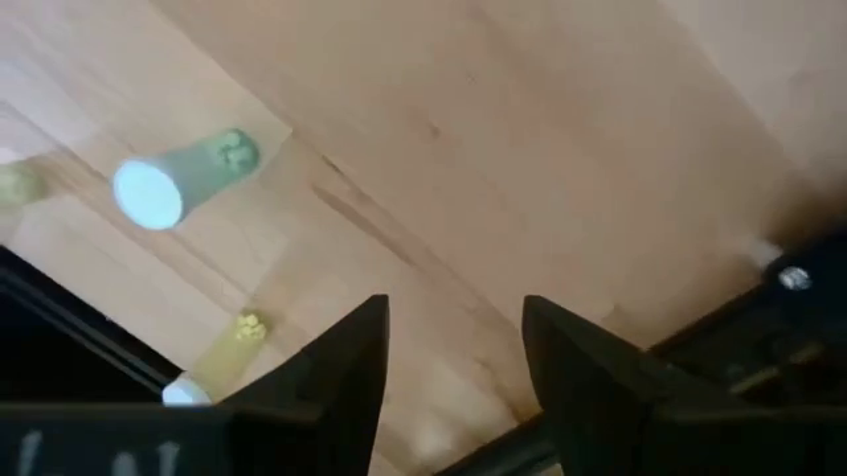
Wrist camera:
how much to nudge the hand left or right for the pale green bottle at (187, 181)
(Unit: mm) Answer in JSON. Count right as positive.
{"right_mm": -97}
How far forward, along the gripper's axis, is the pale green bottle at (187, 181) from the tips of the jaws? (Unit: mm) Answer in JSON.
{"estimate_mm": 59}
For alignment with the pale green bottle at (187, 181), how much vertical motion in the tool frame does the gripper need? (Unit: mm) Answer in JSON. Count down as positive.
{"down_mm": -20}
